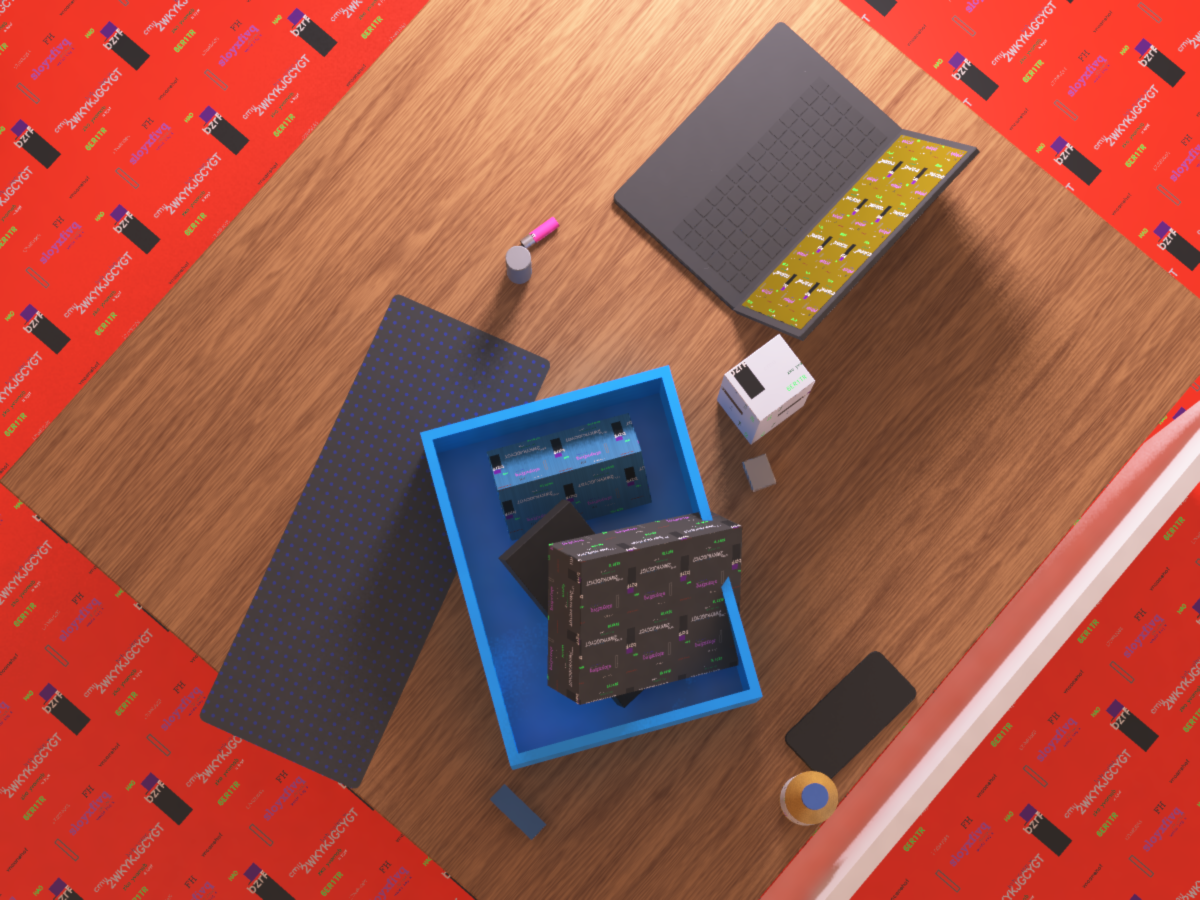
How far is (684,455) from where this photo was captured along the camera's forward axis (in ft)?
11.512

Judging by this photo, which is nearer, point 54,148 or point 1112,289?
point 1112,289

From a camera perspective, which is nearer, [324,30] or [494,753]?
[494,753]

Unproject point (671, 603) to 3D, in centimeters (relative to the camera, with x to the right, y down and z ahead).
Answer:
(8.2, 17.5, 345.2)

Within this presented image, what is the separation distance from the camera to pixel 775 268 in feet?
11.955

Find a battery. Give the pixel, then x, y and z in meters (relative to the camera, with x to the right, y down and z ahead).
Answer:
[539, 233], at (-0.073, -0.262, 3.653)

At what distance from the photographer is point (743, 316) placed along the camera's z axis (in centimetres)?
365.4

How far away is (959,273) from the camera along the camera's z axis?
366.4cm

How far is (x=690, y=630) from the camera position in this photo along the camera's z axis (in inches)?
136.96

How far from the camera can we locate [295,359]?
11.954 feet

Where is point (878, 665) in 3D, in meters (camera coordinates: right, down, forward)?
(0.331, 0.256, 3.588)

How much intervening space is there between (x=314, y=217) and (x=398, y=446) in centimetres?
29.9

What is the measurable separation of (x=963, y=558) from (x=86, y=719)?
144.7 cm

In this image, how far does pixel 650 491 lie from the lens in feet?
11.878

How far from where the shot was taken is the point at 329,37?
4.550 meters

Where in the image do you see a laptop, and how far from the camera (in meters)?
(787, 185), 3.664 meters

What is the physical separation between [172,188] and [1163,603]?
1.592 metres

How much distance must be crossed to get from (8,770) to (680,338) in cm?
135.3

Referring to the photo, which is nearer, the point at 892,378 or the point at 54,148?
the point at 892,378
